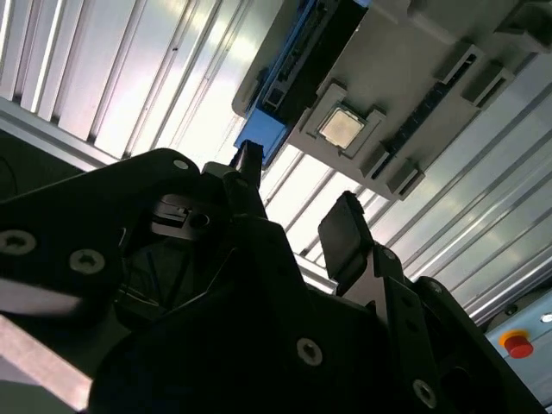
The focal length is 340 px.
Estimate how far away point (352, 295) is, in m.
0.118
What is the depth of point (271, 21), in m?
0.301
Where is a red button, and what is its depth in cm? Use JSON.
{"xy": [518, 347], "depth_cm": 42.3}
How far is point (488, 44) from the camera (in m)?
0.297
